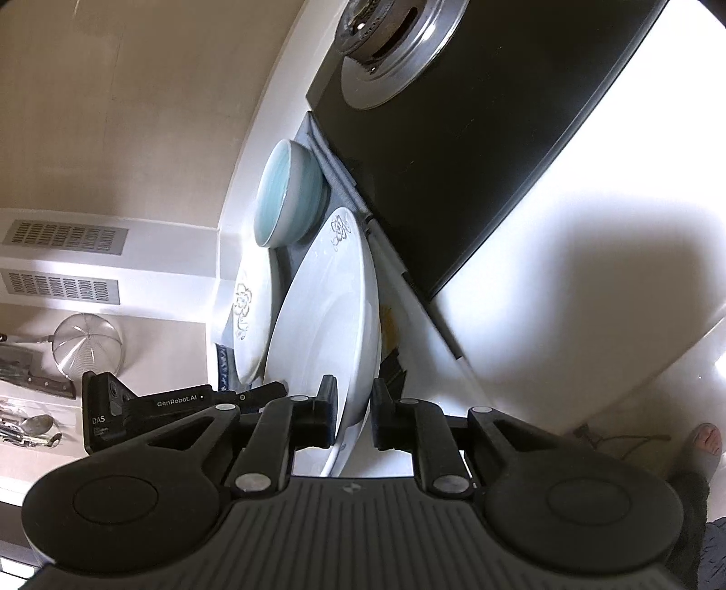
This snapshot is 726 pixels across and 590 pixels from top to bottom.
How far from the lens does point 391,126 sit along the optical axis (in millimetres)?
245

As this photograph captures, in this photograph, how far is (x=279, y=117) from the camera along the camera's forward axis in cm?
53.0

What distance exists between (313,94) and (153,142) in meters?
0.327

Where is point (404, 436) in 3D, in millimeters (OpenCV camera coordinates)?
(15, 39, 93)

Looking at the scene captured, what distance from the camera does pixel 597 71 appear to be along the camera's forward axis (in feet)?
0.329

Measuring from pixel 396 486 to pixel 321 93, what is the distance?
45.9 cm

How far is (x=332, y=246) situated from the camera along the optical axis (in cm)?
24.4

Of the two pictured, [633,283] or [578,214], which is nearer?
[633,283]

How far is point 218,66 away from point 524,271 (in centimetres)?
56.5

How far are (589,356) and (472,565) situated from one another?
0.113 metres

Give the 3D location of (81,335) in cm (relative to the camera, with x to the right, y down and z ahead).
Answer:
(-51.4, 6.1, 49.1)

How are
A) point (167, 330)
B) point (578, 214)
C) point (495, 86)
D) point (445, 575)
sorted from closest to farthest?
point (445, 575), point (578, 214), point (495, 86), point (167, 330)

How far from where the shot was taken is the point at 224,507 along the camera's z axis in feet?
0.158

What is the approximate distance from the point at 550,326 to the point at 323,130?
1.105 feet

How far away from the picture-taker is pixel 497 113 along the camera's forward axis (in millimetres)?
158

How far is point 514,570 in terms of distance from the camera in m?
0.033

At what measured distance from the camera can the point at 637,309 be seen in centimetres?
9.7

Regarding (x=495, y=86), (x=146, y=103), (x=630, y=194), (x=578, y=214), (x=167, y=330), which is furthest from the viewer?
(x=167, y=330)

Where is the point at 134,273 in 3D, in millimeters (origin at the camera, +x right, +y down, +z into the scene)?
(-416, -57, 553)

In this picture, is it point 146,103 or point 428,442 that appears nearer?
point 428,442

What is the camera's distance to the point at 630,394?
0.096 m

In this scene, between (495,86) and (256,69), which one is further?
(256,69)

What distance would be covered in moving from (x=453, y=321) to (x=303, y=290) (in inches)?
5.05
